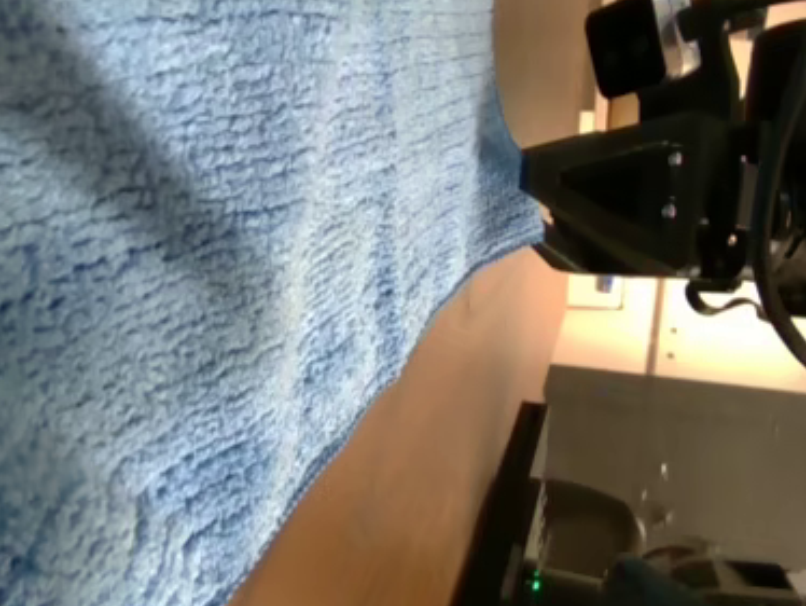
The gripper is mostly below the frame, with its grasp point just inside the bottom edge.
For the fingers to line up with the cloth located at <128, 167>, the hand should shift 2.7 cm left.
In this image, the depth of the cloth located at <128, 167> is roughly 9.4 cm.
The TCP, moving up or down in the tool frame to center on the cloth located at <128, 167>, needs to go 5.1 cm up.
